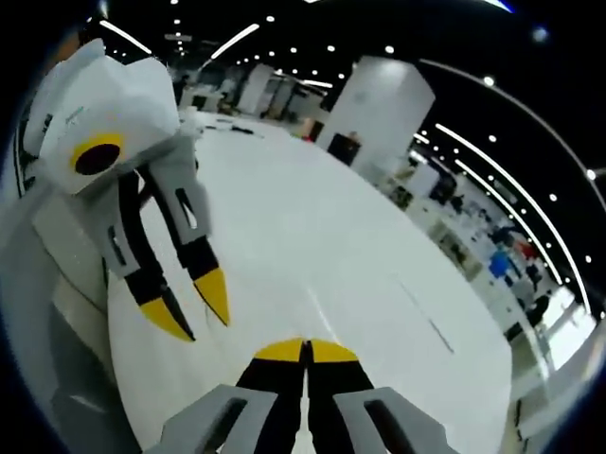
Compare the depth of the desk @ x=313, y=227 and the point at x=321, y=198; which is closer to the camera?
the desk @ x=313, y=227
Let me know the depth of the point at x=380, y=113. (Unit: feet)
around 7.1 ft
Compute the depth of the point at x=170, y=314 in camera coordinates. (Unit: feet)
around 0.4 ft
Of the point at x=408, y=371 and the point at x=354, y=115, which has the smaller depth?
the point at x=408, y=371
